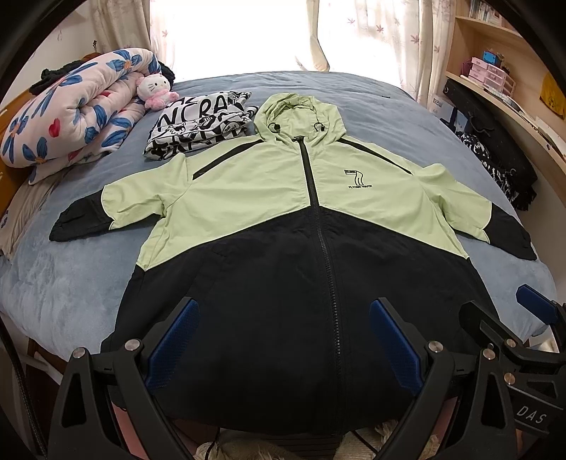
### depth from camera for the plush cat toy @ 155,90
657 mm

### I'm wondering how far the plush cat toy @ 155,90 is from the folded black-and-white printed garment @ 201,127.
500 mm

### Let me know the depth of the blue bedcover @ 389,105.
712 mm

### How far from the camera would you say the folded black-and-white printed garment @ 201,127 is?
503 mm

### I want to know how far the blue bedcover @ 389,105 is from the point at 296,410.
1019 mm

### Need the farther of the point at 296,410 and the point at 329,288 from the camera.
the point at 329,288

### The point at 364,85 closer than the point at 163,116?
nope

